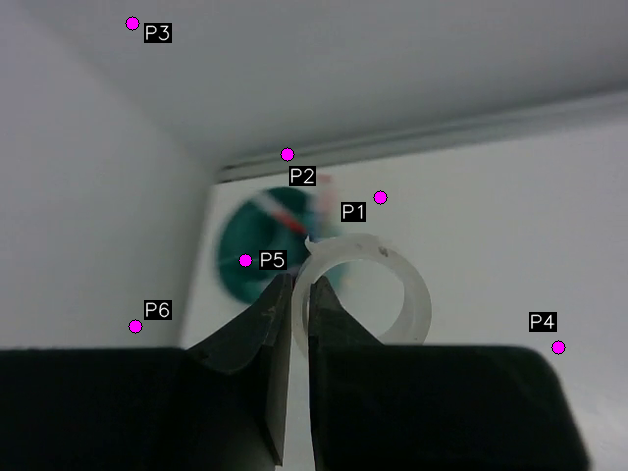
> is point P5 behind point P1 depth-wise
No.
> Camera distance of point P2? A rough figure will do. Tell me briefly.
0.61 m from the camera.
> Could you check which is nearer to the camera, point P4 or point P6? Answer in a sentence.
Pretty sure it's point P4.
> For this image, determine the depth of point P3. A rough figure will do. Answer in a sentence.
I'd estimate 0.46 m.
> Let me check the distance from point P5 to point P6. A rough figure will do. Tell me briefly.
Close to 0.30 m.
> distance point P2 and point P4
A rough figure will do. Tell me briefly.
Somewhere around 0.45 m.
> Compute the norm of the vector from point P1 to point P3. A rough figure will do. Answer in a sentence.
That's roughly 0.37 m.
